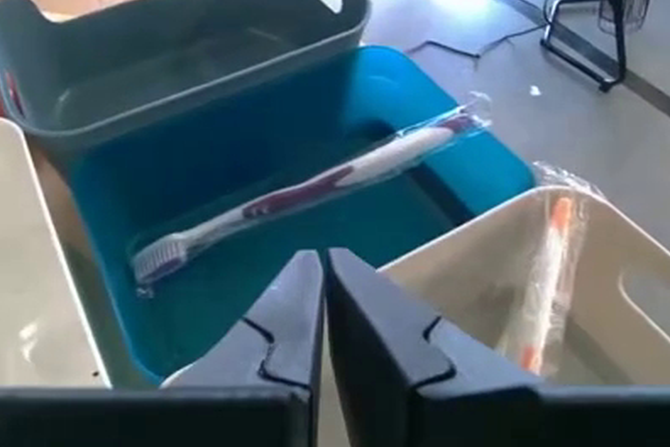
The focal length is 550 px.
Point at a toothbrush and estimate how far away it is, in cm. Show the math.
Pixel: (168, 253)
Edge pixels: (133, 270), (474, 117)
Apparent size = sqrt((474 - 133)^2 + (270 - 117)^2) = 374 px
True size ≈ 18.3 cm
Depth = focal length * true size / apparent size = 550 * 18.3 / 374 = 26.9 cm
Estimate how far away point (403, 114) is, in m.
0.314
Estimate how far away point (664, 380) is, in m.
0.217
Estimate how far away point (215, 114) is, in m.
0.280
